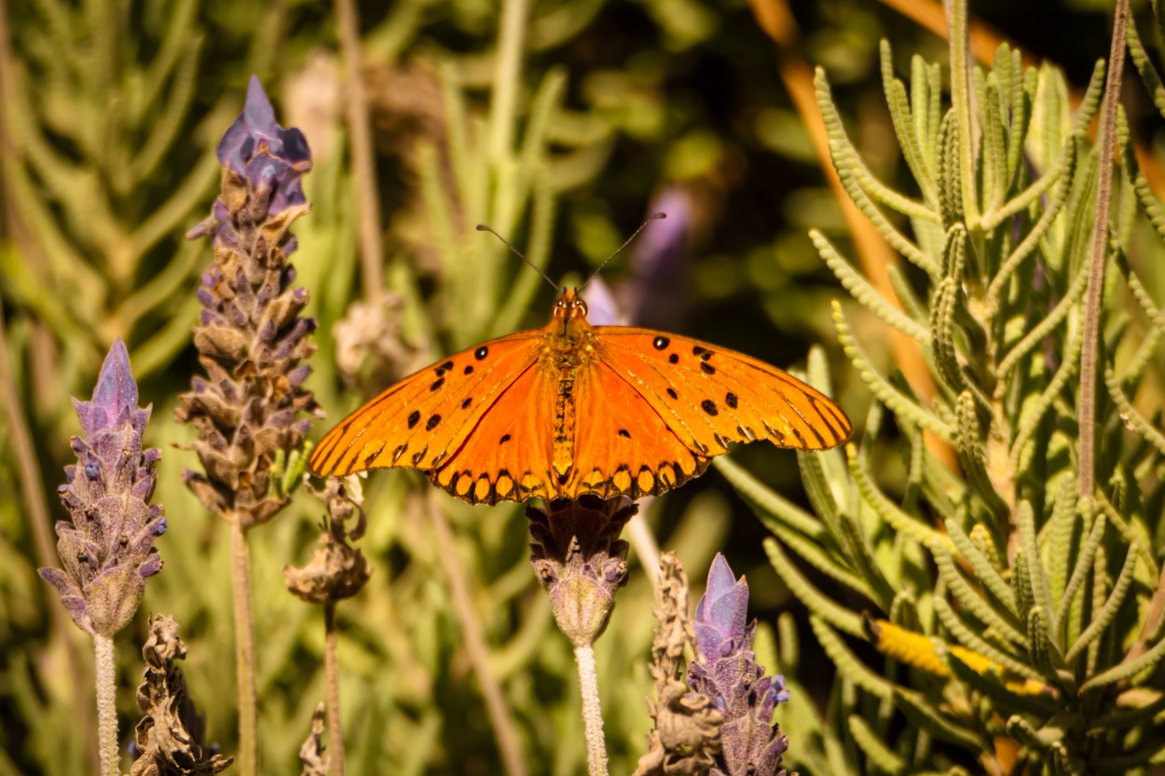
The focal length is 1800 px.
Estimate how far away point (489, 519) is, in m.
0.34
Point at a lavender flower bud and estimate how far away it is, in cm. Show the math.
Pixel: (252, 319)
Edges: (245, 525), (255, 78)
Size in pixels = √((255 - 245)² + (525 - 78)²) = 447 px
Physical size ≈ 5.8 cm
Depth = focal length × physical size / size in pixels = 1800 × 5.8 / 447 = 23.4 cm
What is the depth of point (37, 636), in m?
0.33
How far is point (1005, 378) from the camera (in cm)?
24.8
